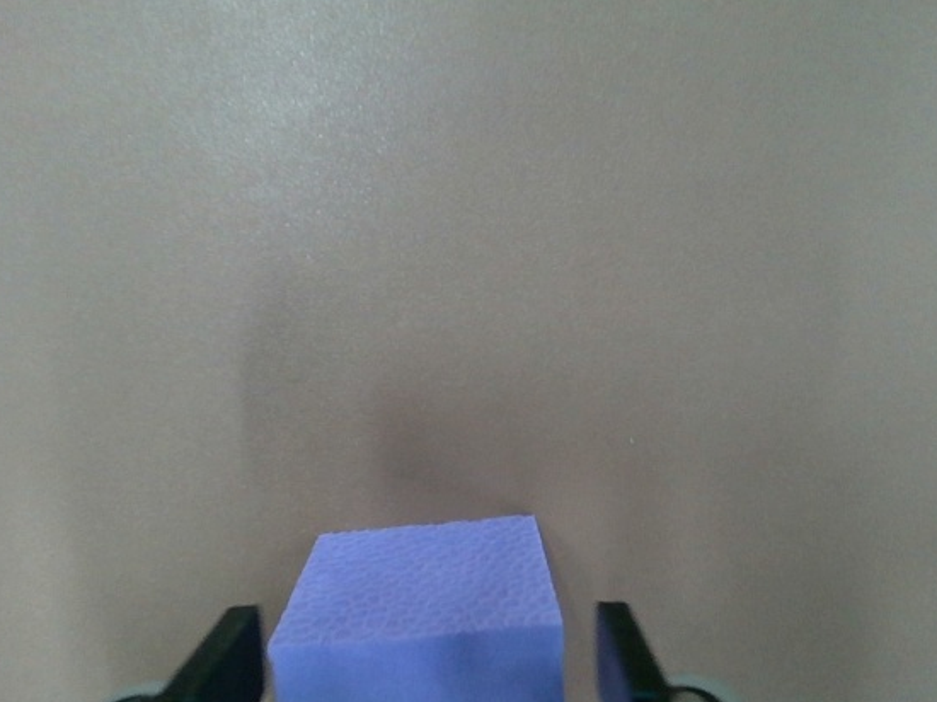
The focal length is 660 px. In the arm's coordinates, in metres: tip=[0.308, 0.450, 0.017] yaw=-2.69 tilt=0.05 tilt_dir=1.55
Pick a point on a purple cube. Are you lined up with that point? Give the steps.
Purple cube: pixel (423, 661)
Where the gripper would land: (429, 622)
Gap right in the picture ≈ 0.002 m
Gap up in the picture ≈ 0.013 m (measured parallel to the ground, though from here the point appears below the landing spot)
Picture right, in the arm's axes = (cos(yaw), sin(yaw)) = (cos(-2.69), sin(-2.69)) = (-0.900, -0.436)
Picture up, in the arm's axes = (-sin(yaw), cos(yaw)) = (0.436, -0.900)
Move = gap right * picture right + gap up * picture up = 0.002 * (-0.900, -0.436) + 0.013 * (0.436, -0.900) = (0.004, -0.013) m
Goal = tip + move = (0.308, 0.450) + (0.004, -0.013) = (0.312, 0.437) m
Distance to move = sqrt(0.004^2 + (-0.013)^2) = 0.014 m
Lined up (within 0.02 m)? 0.014 < 0.02, so yes
